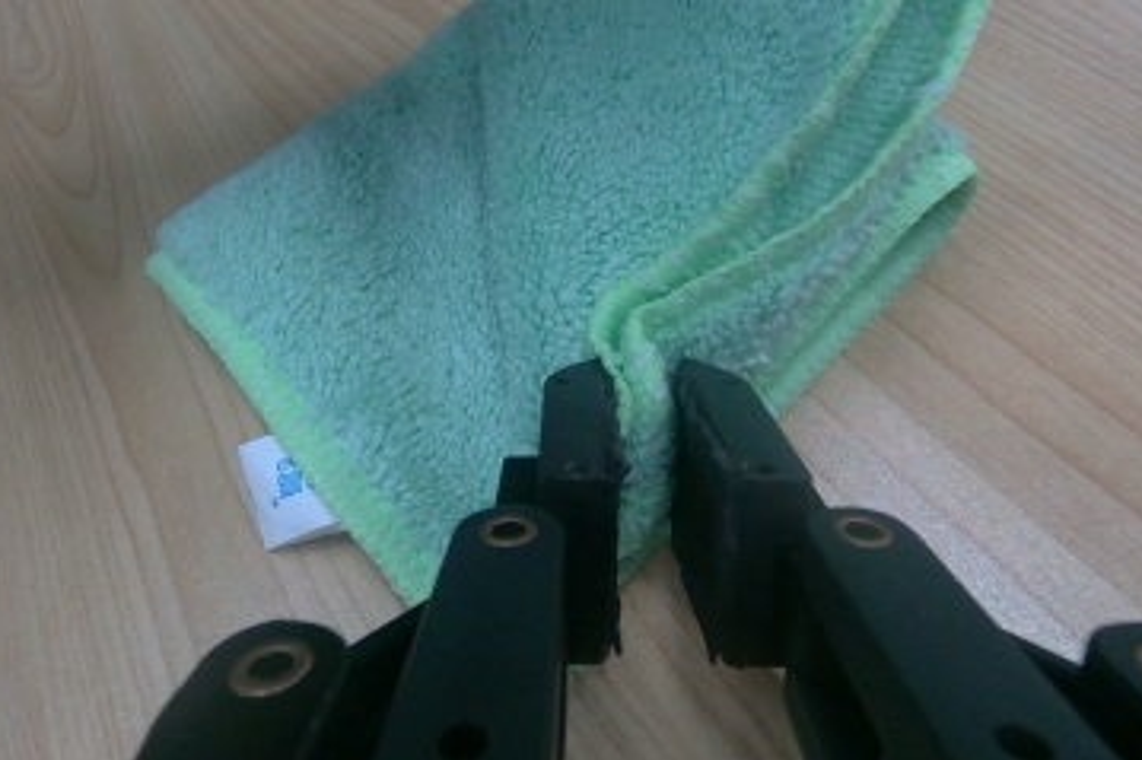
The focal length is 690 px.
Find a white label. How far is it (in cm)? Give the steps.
Location: (294, 516)
Opposite edges: (276, 440), (303, 538)
Span in the image = √((303 - 276)² + (538 - 440)²) = 102 px
Physical span ≈ 1.9 cm
Depth = focal length · physical span / span in the image = 690 · 1.9 / 102 = 12.9 cm
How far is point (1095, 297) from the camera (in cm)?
11.5
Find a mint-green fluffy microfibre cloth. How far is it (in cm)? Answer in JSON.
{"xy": [644, 182], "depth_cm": 11.5}
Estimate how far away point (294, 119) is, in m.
0.193
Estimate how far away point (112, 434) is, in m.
0.151
